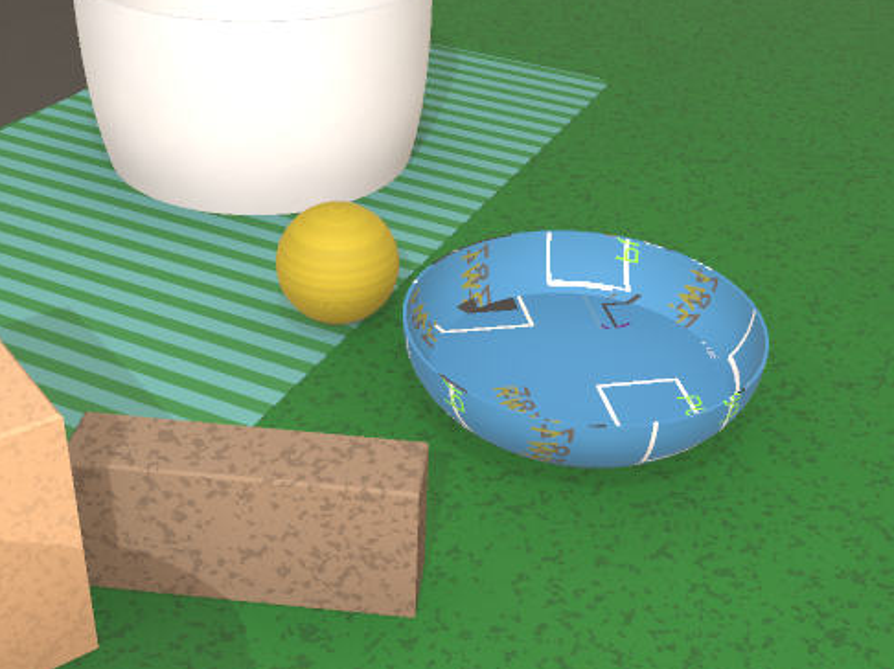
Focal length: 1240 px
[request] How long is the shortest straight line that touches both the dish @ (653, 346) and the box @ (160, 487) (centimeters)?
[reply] About 4.0 cm.
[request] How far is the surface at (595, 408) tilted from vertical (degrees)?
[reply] About 90°.
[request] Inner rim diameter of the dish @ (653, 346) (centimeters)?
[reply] About 11.5 cm.
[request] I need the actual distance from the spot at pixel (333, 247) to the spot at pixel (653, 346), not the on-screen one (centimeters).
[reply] About 11.4 cm.
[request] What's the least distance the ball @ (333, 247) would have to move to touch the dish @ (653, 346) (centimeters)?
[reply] About 1.1 cm.
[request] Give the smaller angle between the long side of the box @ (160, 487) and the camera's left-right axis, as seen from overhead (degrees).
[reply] About 6°.
